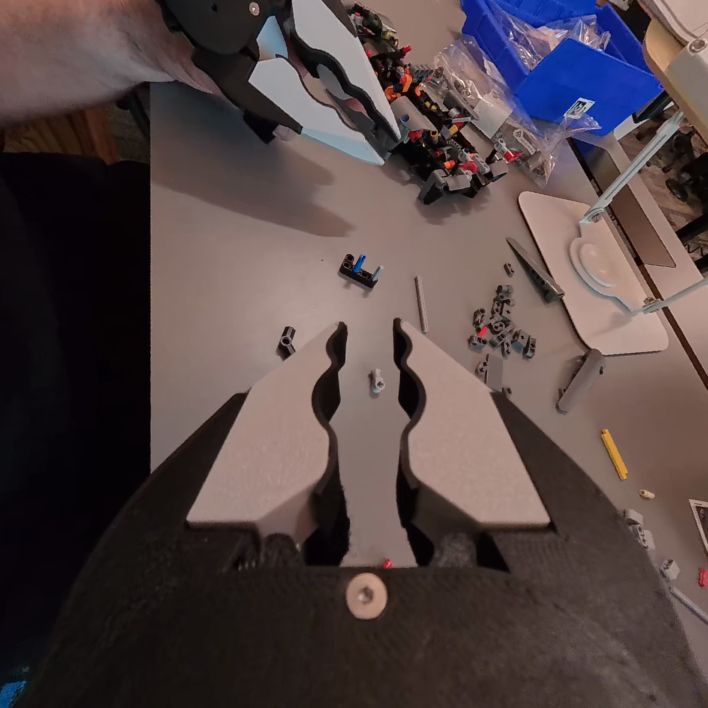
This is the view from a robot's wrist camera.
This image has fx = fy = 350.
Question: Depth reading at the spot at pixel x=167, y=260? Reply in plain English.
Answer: Its depth is about 9.2 in.

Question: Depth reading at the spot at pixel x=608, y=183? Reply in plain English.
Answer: Its depth is about 21.5 in.

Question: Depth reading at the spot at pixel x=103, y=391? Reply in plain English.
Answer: Its depth is about 9.7 in.

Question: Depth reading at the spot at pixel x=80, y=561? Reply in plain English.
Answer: Its depth is about 10.9 in.

